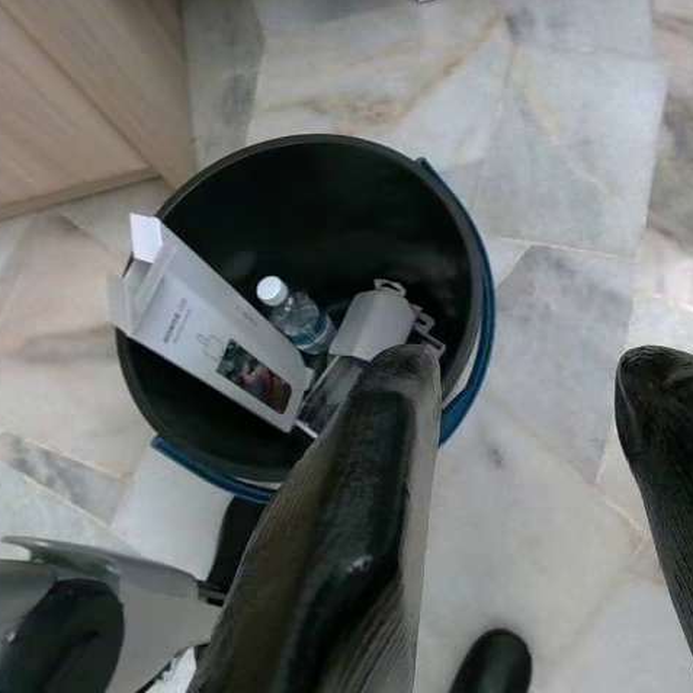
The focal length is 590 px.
Locate the small bottle in 3D relative to the camera. Output x, y, z in centimetres, where the axes are x forward, y left, z up.

(66.5, 15.7, 1.9)

